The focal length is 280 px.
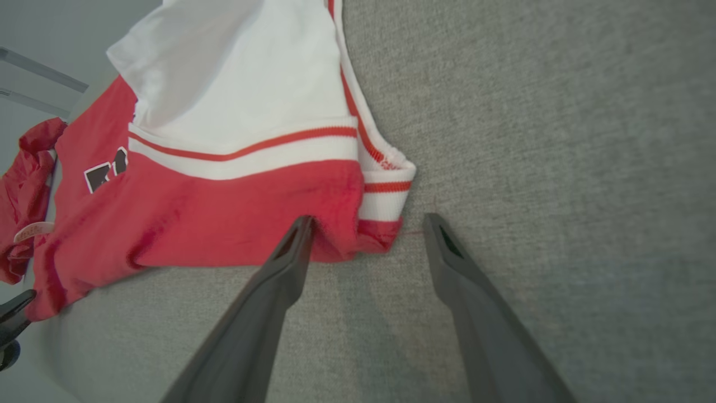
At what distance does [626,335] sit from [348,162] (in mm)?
92

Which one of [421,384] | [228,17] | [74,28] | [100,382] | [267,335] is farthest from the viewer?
[74,28]

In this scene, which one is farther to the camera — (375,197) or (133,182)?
(133,182)

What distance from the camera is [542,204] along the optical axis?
79 mm

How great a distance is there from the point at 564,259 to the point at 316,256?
3.21 inches

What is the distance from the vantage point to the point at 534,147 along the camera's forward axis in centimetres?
8.2

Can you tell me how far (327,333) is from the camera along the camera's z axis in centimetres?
10.9

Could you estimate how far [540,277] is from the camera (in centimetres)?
7.7

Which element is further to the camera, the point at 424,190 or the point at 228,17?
the point at 228,17

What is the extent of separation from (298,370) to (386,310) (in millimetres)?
50

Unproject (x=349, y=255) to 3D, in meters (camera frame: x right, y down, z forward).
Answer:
(-0.002, 0.020, 0.101)

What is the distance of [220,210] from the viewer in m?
0.126

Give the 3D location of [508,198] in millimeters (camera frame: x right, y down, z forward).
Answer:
(47, 0, 84)

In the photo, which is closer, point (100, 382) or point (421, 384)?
point (421, 384)

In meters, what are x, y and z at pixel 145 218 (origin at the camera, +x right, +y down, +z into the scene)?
(-0.115, 0.011, 0.148)

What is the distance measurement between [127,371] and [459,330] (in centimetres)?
25.4

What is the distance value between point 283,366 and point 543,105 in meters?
0.139

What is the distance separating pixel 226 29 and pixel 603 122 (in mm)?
167

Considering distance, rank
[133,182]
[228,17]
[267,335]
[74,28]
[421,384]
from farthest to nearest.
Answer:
[74,28], [133,182], [228,17], [421,384], [267,335]

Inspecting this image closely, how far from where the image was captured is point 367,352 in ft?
0.329

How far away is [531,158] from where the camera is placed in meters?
0.082

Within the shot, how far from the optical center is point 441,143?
0.097m

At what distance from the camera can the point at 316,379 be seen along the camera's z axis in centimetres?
11.0
